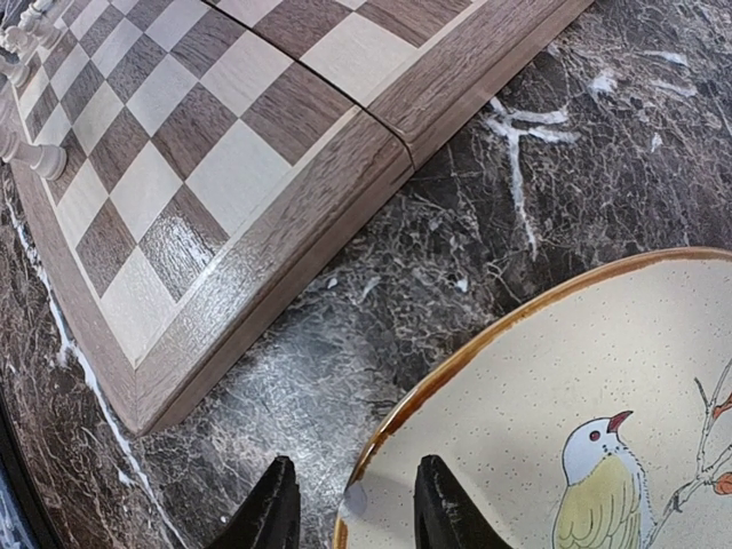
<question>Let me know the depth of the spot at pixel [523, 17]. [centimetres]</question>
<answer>10.4 centimetres</answer>
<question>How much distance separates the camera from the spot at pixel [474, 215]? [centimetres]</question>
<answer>12.8 centimetres</answer>
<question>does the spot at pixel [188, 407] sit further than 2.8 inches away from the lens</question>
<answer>yes</answer>
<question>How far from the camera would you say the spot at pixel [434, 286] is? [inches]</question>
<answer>5.1 inches</answer>
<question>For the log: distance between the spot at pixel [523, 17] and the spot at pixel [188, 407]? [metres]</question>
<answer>0.187 metres</answer>
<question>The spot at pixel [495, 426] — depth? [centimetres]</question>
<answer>10.6 centimetres</answer>
